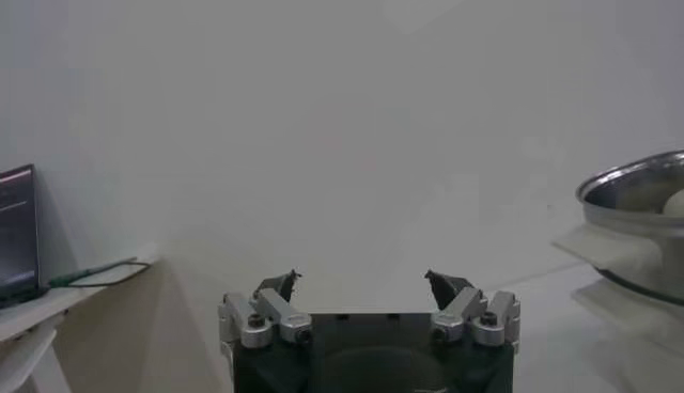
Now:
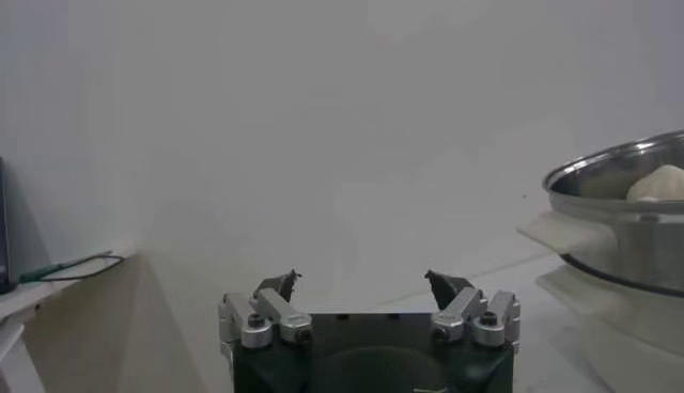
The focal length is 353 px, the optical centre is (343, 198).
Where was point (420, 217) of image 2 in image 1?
[442, 226]
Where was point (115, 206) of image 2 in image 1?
[140, 213]
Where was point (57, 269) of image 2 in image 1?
[84, 275]
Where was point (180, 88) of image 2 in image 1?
[204, 97]
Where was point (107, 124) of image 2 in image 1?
[133, 133]
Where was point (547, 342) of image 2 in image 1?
[579, 357]
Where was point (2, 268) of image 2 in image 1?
[32, 273]
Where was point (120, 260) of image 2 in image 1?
[145, 266]
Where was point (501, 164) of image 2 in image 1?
[526, 173]
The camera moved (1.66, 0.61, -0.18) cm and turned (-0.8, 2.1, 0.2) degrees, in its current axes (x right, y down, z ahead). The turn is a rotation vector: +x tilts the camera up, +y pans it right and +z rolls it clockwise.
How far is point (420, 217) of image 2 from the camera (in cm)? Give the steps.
Match in image 1: (442, 226)
Lens distortion: small
Corrected for the turn = (442, 226) rotated by (0.8, -2.1, -0.2) degrees = (428, 220)
Disparity in x = 428 - 420 = 8 px, too small to triangulate
Depth ≈ 69.6 cm
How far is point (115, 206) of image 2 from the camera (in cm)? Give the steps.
Match in image 1: (140, 213)
Lens distortion: small
Corrected for the turn = (140, 213) rotated by (0.8, -2.1, -0.2) degrees = (123, 209)
Disparity in x = 123 - 115 = 8 px, too small to triangulate
Depth ≈ 65.5 cm
